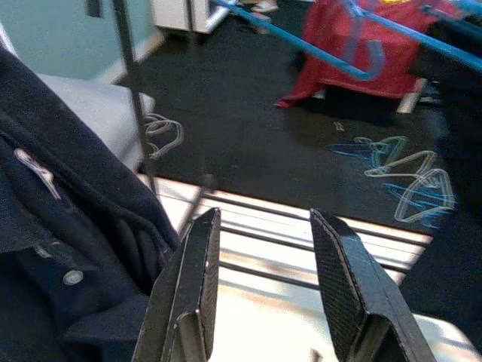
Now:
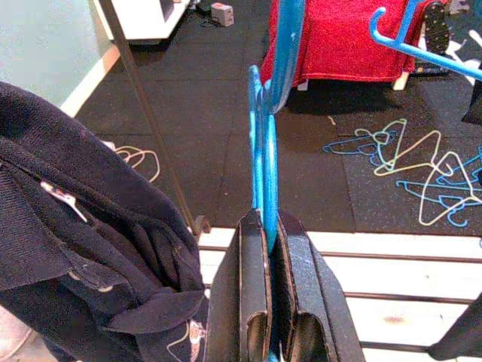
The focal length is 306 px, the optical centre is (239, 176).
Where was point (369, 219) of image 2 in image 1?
[352, 207]
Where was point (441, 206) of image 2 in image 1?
[416, 209]
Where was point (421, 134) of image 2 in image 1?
[416, 151]
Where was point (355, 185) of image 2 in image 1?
[347, 179]
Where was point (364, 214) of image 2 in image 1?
[349, 203]
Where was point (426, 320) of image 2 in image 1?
hidden
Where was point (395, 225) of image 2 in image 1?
[373, 216]
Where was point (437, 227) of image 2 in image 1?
[408, 224]
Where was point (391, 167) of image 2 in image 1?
[381, 171]
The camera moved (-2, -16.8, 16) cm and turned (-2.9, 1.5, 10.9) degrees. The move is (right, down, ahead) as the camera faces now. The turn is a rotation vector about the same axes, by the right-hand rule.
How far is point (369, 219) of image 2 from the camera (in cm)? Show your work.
Match in image 1: (352, 207)
Lens distortion: small
Corrected for the turn = (352, 207) rotated by (2.9, -1.5, -10.9) degrees = (345, 170)
Disparity in y = 170 - 219 = -49 px
Pixels from centre = 170 - 176 = -6 px
Depth = (focal length · move down - pixels from centre · move ahead) / disparity = (306 · (-16.8) - (-6) · 16) / (-49) = (-5140.8 - (-96)) / (-49) = -5044.8 / (-49) = 103.0 cm
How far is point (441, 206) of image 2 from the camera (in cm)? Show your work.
Match in image 1: (416, 209)
Lens distortion: small
Corrected for the turn = (416, 209) rotated by (2.9, -1.5, -10.9) degrees = (407, 160)
Disparity in y = 160 - 206 = -46 px
Pixels from centre = 160 - 176 = -16 px
Depth = (focal length · move down - pixels from centre · move ahead) / disparity = (306 · (-16.8) - (-16) · 16) / (-46) = (-5140.8 - (-256)) / (-46) = -4884.8 / (-46) = 106.2 cm
